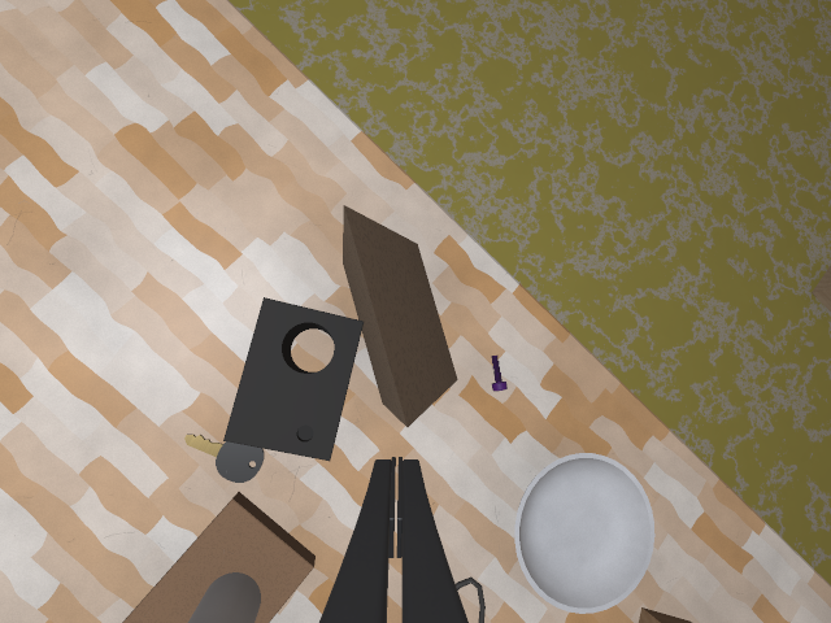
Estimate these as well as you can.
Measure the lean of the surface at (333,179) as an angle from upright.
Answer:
90°
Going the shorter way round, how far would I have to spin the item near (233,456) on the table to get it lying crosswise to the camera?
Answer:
24°
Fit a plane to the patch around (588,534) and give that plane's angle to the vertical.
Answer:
90°
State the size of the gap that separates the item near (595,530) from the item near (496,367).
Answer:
0.051 m
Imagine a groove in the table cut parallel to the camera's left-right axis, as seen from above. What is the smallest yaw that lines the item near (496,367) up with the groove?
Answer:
81°
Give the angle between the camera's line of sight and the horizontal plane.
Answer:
78°
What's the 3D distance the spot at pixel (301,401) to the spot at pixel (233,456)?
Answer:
0.066 m
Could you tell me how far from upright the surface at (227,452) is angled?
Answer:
89°
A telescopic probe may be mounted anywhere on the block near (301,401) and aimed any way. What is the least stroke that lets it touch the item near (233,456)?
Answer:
0.004 m
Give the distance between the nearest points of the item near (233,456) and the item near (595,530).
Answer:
0.152 m
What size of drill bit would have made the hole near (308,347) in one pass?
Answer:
0.027 m
